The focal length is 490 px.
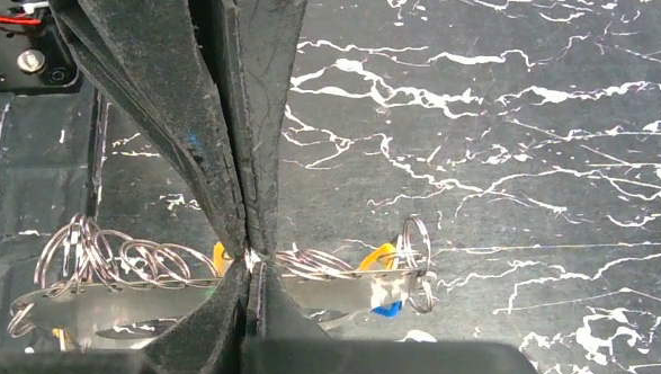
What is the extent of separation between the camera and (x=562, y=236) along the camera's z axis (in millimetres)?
356

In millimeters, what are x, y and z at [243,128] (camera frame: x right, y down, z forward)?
(-20, -13, 109)

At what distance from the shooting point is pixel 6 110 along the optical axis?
331mm

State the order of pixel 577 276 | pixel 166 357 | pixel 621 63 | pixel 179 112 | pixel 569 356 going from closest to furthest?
1. pixel 166 357
2. pixel 179 112
3. pixel 569 356
4. pixel 577 276
5. pixel 621 63

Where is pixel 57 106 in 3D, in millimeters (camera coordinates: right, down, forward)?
(-200, -60, 341)

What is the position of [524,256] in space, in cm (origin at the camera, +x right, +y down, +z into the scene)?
(13.0, 4.8, 34.4)

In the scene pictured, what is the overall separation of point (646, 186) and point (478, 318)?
0.175 m

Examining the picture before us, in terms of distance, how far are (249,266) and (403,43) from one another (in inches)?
12.68

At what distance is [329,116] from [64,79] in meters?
0.198

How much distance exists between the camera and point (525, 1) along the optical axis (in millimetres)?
454

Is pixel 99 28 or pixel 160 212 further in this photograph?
pixel 160 212

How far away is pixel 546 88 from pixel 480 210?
13.0cm

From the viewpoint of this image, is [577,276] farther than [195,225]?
Yes

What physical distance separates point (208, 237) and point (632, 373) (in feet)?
0.925

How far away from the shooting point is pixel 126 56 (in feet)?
0.280

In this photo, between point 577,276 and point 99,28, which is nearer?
point 99,28

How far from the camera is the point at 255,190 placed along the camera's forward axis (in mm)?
121

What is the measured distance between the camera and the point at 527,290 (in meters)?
0.334

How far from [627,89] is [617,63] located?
0.087 ft

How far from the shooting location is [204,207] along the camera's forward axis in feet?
0.439

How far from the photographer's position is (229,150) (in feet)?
0.367

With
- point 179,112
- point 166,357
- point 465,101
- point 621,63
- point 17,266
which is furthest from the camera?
point 621,63

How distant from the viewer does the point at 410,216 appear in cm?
34.3
